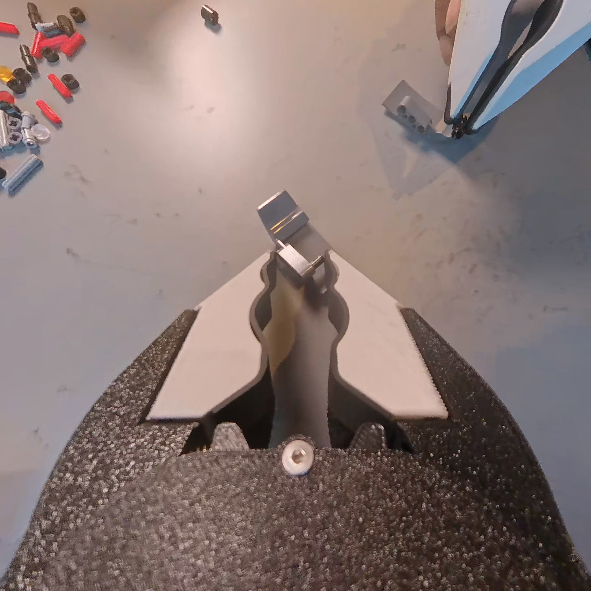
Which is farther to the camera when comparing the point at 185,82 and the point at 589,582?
the point at 185,82

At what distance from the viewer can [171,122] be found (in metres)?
0.166

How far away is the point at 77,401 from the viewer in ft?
0.471

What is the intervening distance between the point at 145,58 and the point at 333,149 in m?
0.133

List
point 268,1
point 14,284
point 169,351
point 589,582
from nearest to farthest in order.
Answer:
point 589,582 → point 169,351 → point 14,284 → point 268,1

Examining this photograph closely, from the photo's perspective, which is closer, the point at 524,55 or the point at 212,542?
the point at 212,542

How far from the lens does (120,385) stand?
7.4 centimetres

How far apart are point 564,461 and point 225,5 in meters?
0.342

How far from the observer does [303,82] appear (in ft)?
0.565

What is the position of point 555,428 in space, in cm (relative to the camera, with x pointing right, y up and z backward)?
(14.1, -7.1, -14.6)

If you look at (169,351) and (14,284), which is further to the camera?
(14,284)

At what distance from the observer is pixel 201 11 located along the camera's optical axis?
17.1cm

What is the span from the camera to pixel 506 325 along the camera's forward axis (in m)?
0.154

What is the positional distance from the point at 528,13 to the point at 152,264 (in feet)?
1.032

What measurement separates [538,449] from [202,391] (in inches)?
7.05

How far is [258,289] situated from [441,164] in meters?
0.148

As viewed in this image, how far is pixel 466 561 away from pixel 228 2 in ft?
0.931

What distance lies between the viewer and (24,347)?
0.147 m

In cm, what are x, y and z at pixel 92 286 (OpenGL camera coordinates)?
(-10.8, 0.6, -15.2)

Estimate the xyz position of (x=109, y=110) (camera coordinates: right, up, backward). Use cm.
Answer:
(-11.2, 11.2, -16.6)

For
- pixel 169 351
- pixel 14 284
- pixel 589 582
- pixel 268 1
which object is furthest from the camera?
pixel 268 1

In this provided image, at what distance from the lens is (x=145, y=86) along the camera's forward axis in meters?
0.169

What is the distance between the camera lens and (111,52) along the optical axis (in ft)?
0.561
